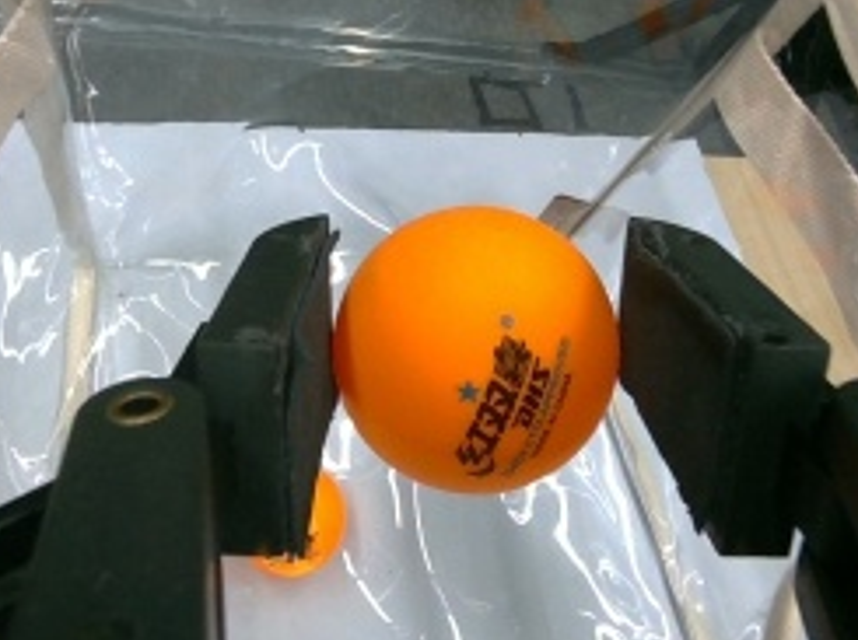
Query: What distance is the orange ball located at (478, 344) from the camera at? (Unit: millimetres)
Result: 76
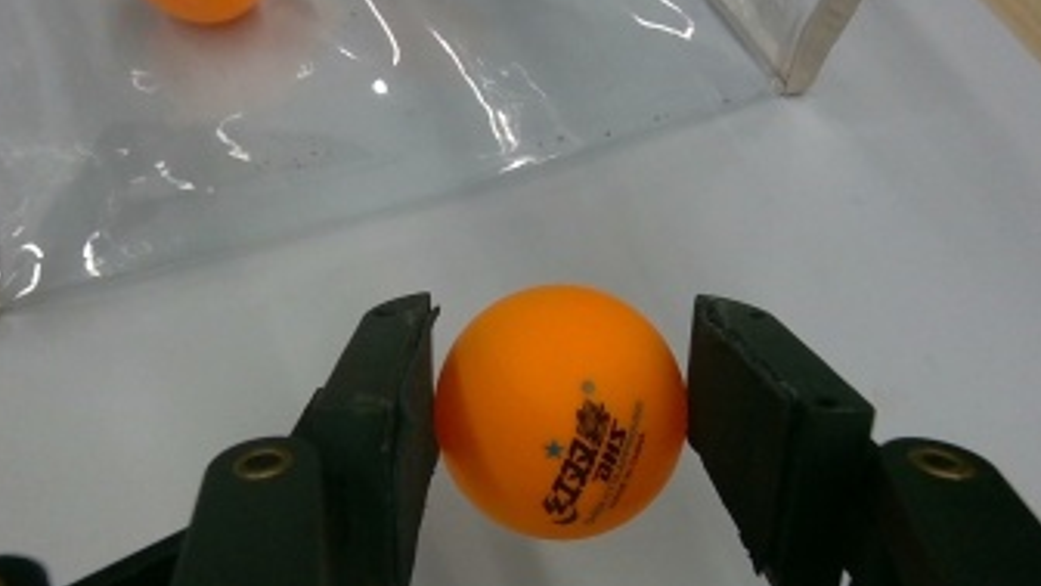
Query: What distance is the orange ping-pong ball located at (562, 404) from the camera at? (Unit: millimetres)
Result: 76
